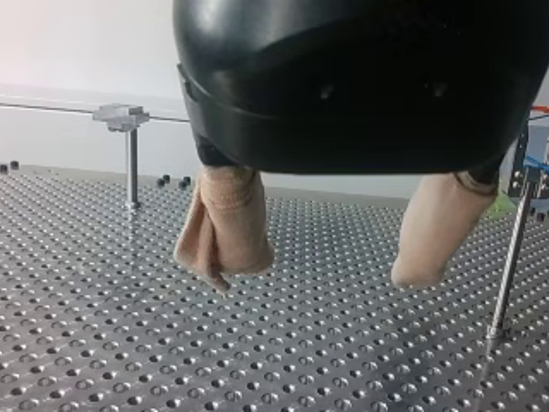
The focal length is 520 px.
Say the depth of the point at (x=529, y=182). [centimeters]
Approx. 34.2 centimeters.
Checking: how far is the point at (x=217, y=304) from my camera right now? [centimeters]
Approx. 38.9 centimeters.
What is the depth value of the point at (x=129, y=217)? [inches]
Approx. 22.5 inches.
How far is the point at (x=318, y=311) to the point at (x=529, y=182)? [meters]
Approx. 0.176 meters.
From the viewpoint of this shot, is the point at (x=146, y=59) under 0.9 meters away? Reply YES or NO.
NO.
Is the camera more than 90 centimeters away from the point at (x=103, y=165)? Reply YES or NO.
YES.
